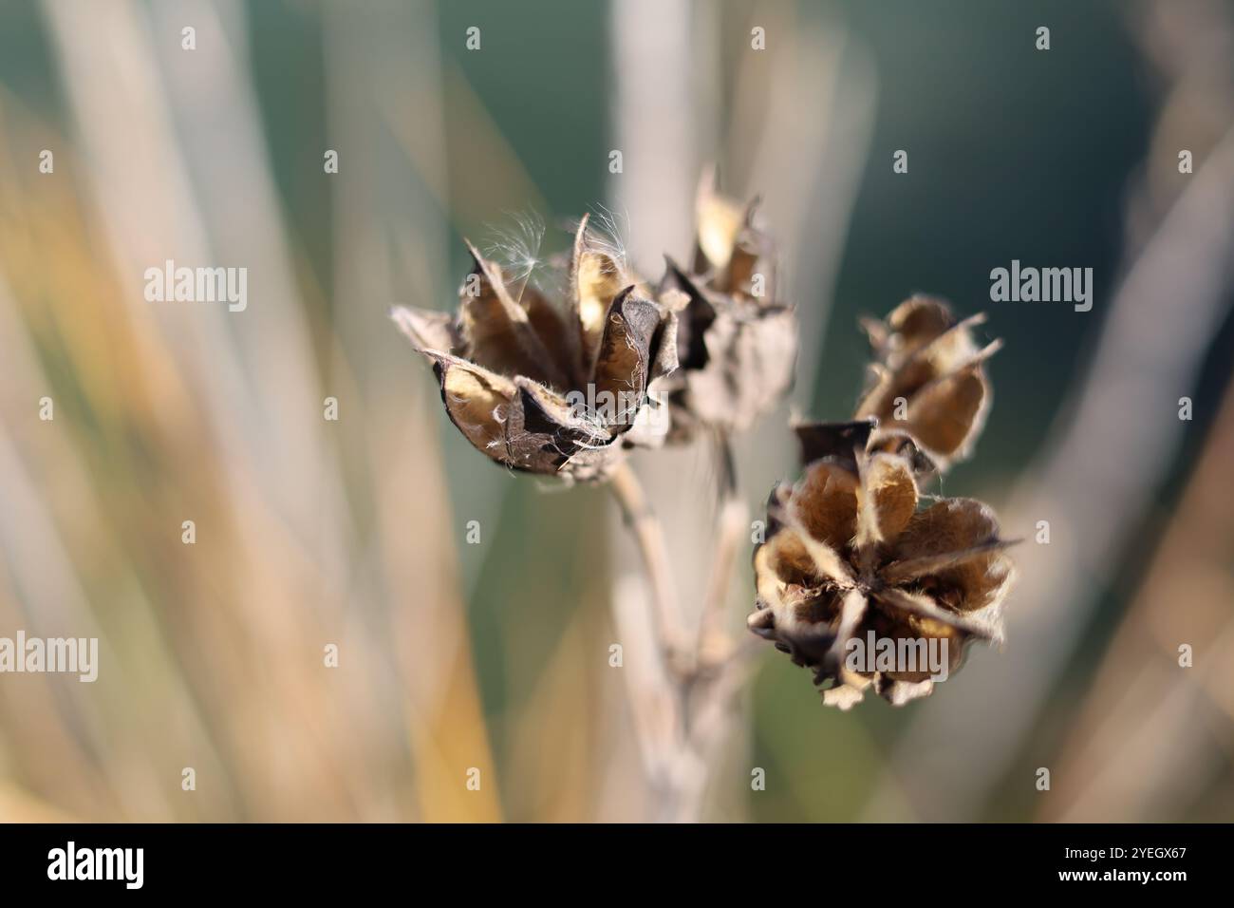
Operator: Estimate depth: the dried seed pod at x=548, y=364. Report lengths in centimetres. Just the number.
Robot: 5.5
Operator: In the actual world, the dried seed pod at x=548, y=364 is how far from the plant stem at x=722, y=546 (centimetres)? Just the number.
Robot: 1.5
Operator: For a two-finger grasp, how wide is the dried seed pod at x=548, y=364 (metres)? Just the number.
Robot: 0.012
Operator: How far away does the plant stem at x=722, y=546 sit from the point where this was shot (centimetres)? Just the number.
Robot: 6.1
